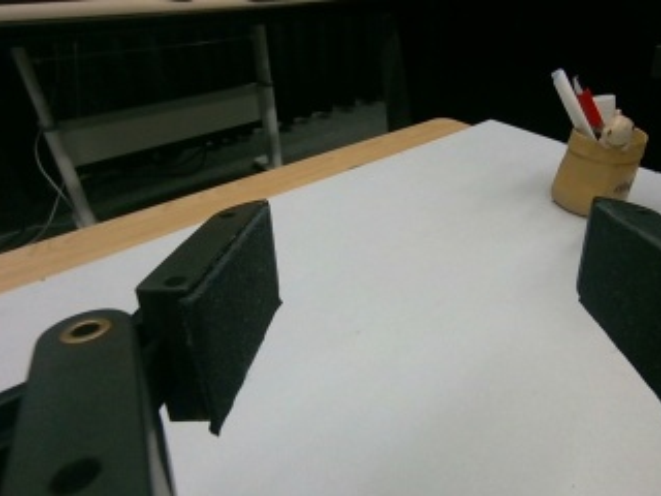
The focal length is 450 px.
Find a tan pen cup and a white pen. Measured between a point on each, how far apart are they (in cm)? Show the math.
Tan pen cup: pixel (597, 170), depth ≈ 43.2 cm
White pen: pixel (560, 81), depth ≈ 43.1 cm
Offset across the image ≈ 9.3 cm
Depth offset = 43.2 - 43.1 = 0.1 cm
Total distance = √(offset across the image² + depth offset²) = √(9.3² + 0.1²) = 9.3 cm
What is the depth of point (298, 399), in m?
0.269
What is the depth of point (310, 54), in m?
2.426
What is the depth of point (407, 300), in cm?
34.6
